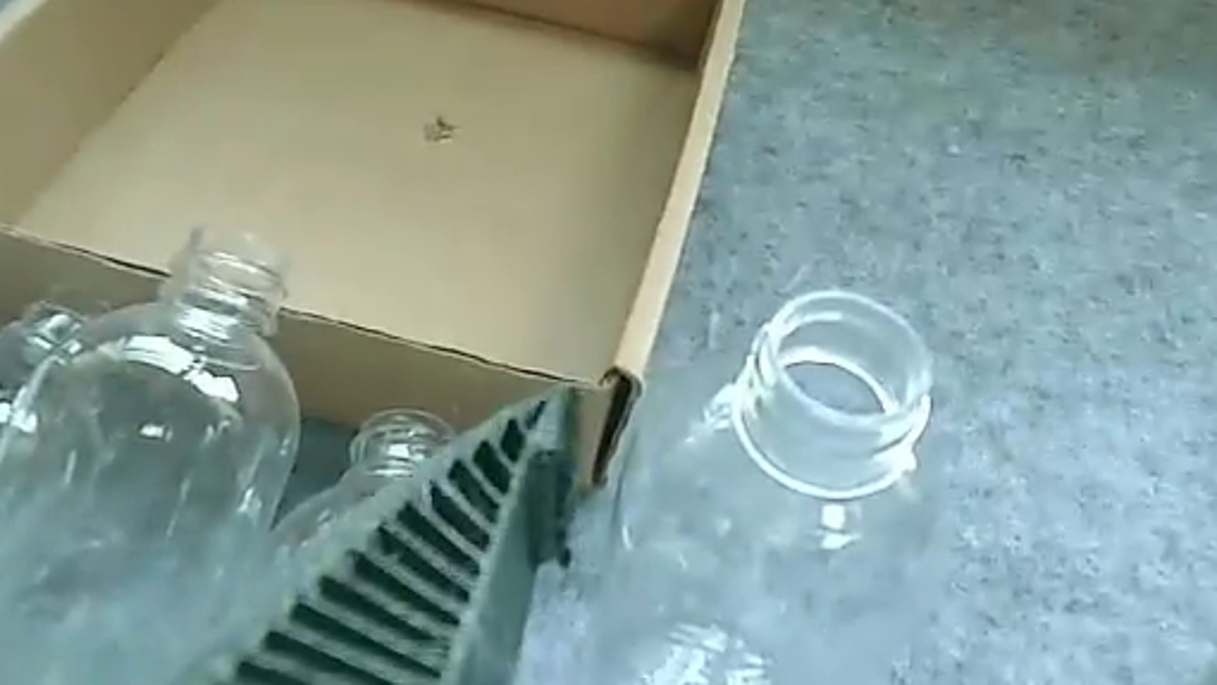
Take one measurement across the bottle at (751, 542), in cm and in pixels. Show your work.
Actual size ≈ 6.3 cm
Endpoints: (616, 518), (926, 575)
Size in pixels = √((926 − 616)² + (575 − 518)²) = 315 px
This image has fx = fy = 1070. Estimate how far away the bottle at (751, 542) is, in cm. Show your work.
Depth = focal length × actual size / size in pixels = 1070 × 6.3 / 315 = 21.4 cm
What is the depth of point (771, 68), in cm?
32.9
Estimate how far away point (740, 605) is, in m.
0.206
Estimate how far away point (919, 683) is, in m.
0.201
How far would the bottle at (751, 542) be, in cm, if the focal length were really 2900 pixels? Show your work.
Depth = focal length × actual size / size in pixels = 2900 × 6.3 / 315 = 58.0 cm
